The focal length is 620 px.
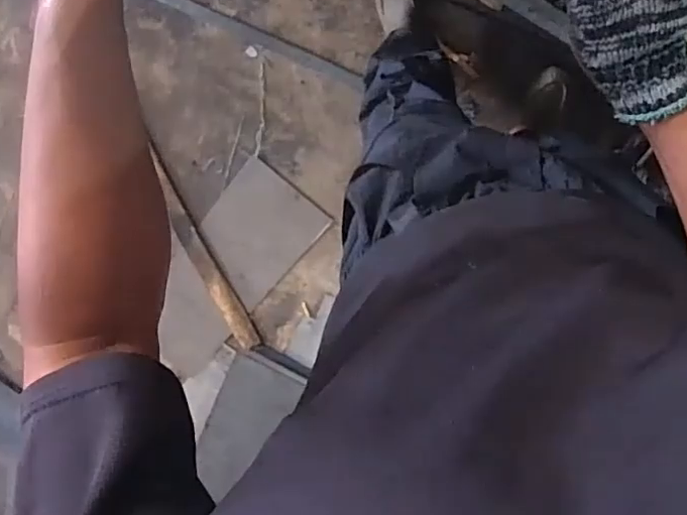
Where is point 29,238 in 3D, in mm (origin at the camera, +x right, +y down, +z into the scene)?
(-169, -7, 302)

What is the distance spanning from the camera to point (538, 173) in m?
0.592

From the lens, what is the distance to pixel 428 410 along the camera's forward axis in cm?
21.6

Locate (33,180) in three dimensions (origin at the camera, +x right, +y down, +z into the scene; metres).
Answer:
(-0.166, -0.037, 0.298)

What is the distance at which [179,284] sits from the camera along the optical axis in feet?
5.497

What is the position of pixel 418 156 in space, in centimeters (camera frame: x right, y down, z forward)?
(7.6, -10.4, 62.5)

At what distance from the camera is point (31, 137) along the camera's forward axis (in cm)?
29.6

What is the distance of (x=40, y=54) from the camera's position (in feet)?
0.929

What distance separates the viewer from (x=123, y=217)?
314 mm

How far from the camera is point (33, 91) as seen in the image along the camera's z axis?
0.290 metres

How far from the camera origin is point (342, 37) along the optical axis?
4.361 ft

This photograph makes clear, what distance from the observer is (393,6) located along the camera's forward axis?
1.222m
